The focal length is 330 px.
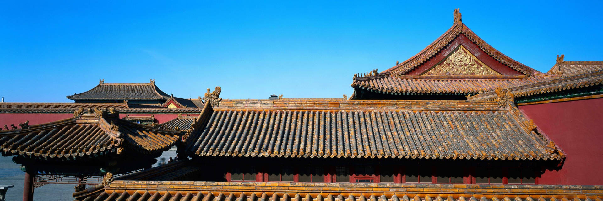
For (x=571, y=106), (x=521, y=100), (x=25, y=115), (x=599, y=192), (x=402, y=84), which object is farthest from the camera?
(x=25, y=115)

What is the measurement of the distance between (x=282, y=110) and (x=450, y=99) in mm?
7052

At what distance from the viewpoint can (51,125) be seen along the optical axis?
7.55 metres

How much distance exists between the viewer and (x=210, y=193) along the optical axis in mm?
6020

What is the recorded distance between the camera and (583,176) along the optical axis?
8.33 metres

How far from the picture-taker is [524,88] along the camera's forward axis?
10.2 meters

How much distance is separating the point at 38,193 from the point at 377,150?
17.4 metres

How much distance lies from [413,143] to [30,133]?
31.1ft

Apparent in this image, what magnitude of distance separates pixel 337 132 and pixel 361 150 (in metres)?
1.34

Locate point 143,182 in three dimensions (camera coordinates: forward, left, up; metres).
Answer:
(6.12, 2.98, -1.54)

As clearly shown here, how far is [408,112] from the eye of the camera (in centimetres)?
1118

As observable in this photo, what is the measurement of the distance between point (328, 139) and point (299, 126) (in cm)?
127

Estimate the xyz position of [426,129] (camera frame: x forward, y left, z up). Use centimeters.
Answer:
(1010, -386, -92)

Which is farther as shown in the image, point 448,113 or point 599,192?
point 448,113

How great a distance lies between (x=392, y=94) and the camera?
1270cm

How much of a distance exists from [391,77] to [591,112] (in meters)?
6.74

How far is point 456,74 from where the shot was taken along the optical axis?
13.7 metres

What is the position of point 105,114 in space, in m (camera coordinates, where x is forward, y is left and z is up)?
(7.73, 4.64, -0.34)

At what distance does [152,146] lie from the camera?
7.62 metres

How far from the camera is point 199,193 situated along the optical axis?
599 cm

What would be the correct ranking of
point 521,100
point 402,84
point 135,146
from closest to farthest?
1. point 135,146
2. point 521,100
3. point 402,84

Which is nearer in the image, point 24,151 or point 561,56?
point 24,151

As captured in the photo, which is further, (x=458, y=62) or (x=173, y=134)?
(x=458, y=62)
